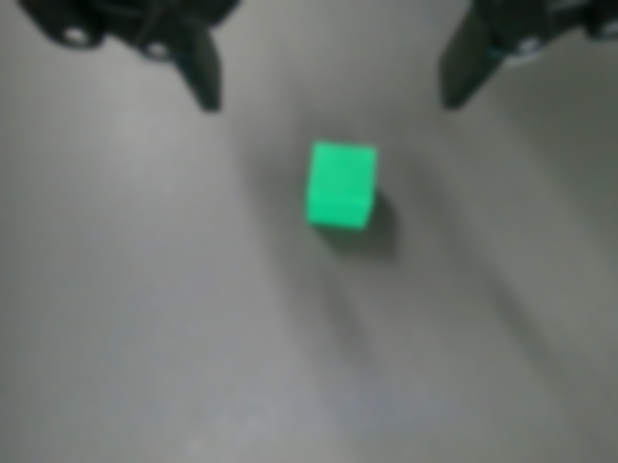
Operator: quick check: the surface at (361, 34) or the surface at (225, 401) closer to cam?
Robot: The surface at (225, 401) is closest.
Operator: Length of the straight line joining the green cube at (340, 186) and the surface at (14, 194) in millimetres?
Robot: About 207mm.
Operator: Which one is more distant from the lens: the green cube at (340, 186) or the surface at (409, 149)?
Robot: The surface at (409, 149) is the farther one.
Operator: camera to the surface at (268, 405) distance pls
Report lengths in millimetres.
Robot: That's 189mm.
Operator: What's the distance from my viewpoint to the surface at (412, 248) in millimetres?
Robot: Around 219mm.
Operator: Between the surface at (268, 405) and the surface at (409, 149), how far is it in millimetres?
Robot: About 175mm.
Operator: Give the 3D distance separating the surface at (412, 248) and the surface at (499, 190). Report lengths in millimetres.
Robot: It's about 70mm.
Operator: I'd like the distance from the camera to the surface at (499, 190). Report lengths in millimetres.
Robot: The surface at (499, 190) sits about 232mm away.
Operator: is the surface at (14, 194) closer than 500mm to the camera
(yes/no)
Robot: Yes
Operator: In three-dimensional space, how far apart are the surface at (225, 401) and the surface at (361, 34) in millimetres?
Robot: That's roughly 268mm.
